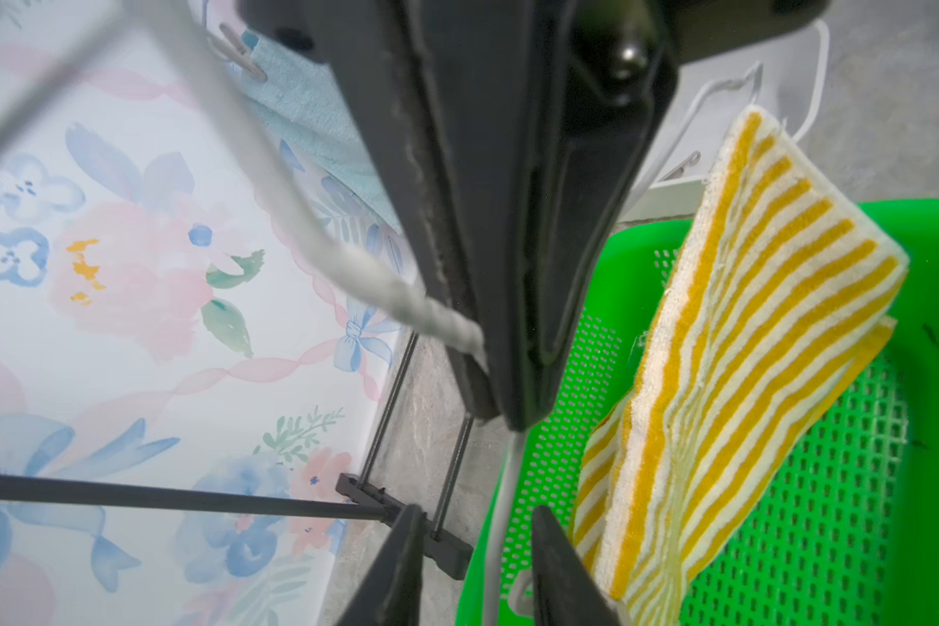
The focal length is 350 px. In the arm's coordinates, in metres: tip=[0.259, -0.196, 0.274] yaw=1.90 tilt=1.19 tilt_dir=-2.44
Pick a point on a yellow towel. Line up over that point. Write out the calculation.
Yellow towel: at (771, 323)
Spot straight below the gripper: (499, 519)
Offset right in the image ≈ 0.081 m
Offset up in the image ≈ 0.084 m
Image right, in the arm's axes = (cos(yaw), sin(yaw)) = (cos(1.90), sin(1.90)) = (-0.323, 0.946)
Image up, in the arm's axes = (-sin(yaw), cos(yaw)) = (-0.946, -0.323)
Move = offset right · image right + offset up · image up = 0.081 · (-0.323, 0.946) + 0.084 · (-0.946, -0.323) = (-0.106, 0.049) m
New position = tip + move = (0.259, -0.196) + (-0.106, 0.049) = (0.153, -0.147) m
Distance to move = √((-0.106)² + 0.049²) = 0.117 m
Lined up before moving (within 0.02 m)? 0.117 ≥ 0.02, so no
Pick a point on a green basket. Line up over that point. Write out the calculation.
Green basket: at (862, 543)
Spot straight below the gripper: (499, 519)
Offset right in the image ≈ 0.078 m
Offset up in the image ≈ -0.001 m
Image right, in the arm's axes = (cos(yaw), sin(yaw)) = (cos(1.90), sin(1.90)) = (-0.323, 0.946)
Image up, in the arm's axes = (-sin(yaw), cos(yaw)) = (-0.946, -0.323)
Move = offset right · image right + offset up · image up = 0.078 · (-0.323, 0.946) + (-0.001) · (-0.946, -0.323) = (-0.024, 0.074) m
New position = tip + move = (0.259, -0.196) + (-0.024, 0.074) = (0.235, -0.122) m
Distance to move = √((-0.024)² + 0.074²) = 0.078 m
Lined up before moving (within 0.02 m)? 0.078 ≥ 0.02, so no
